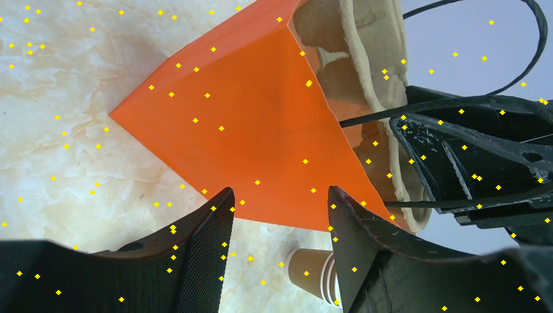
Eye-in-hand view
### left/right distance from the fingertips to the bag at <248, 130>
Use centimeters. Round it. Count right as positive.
-3

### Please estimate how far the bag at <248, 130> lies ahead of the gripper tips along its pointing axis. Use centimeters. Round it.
8

